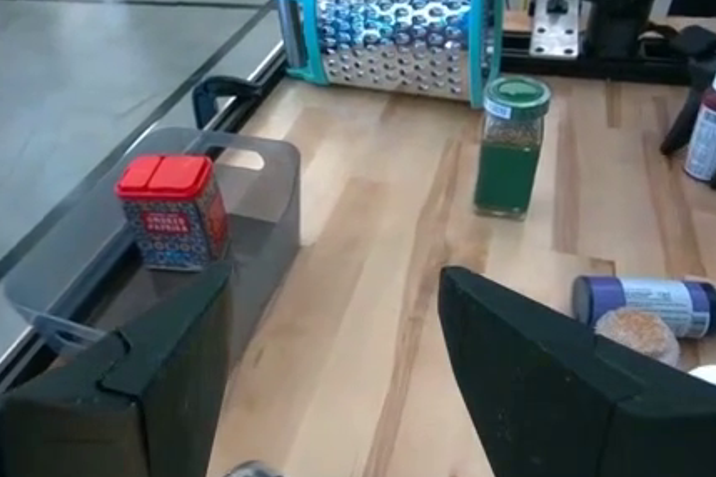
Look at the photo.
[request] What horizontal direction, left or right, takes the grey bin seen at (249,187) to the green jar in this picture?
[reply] Right
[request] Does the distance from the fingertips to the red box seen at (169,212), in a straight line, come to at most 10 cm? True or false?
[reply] False
